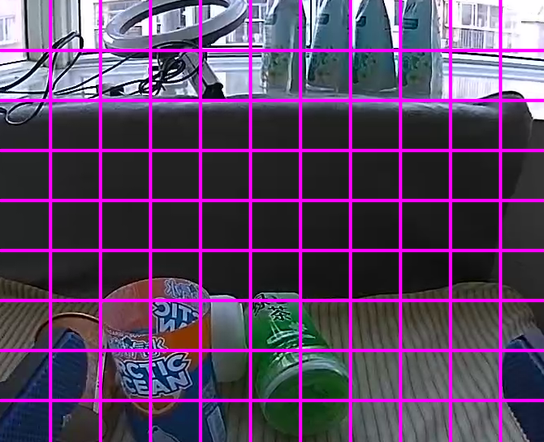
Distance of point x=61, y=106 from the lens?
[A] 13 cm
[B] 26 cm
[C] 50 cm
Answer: [C]
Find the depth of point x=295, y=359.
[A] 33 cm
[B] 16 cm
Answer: [A]
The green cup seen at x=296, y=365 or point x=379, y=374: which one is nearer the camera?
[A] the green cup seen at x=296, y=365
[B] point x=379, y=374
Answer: [A]
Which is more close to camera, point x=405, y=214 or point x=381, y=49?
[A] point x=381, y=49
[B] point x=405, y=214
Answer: [B]
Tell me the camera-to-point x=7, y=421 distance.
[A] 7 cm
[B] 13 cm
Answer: [A]
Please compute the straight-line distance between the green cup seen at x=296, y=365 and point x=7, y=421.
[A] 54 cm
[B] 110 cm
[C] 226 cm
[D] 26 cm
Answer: [D]
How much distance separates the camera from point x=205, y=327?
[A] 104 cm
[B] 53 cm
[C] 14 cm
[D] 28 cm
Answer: [D]
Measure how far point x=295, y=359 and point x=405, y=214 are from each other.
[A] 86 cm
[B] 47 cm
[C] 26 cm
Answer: [C]
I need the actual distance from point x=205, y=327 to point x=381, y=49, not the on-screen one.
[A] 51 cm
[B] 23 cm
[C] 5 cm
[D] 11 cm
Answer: [A]
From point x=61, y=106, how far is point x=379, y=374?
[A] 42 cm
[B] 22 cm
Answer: [A]
